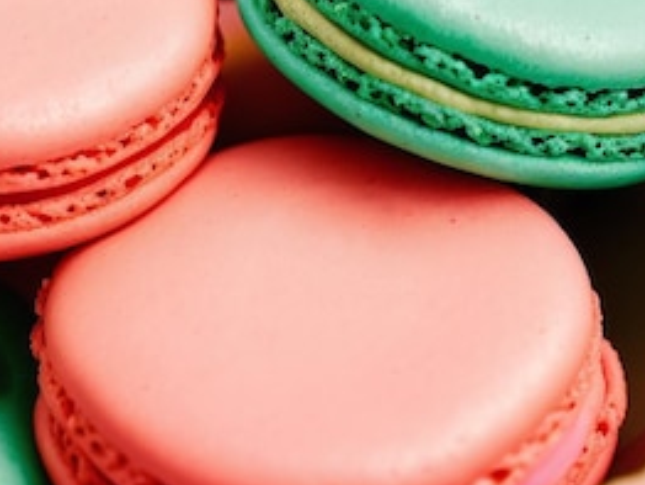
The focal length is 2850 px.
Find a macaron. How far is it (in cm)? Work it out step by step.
Location: (321, 363)
Opposite edges: (40, 392), (601, 333)
Size in the image = √((601 - 40)² + (392 - 333)²) = 564 px
True size ≈ 4.4 cm
Depth = focal length · true size / size in the image = 2850 · 4.4 / 564 = 22.2 cm
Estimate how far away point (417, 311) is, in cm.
22.8
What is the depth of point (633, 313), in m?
0.26
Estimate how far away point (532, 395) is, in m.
0.22
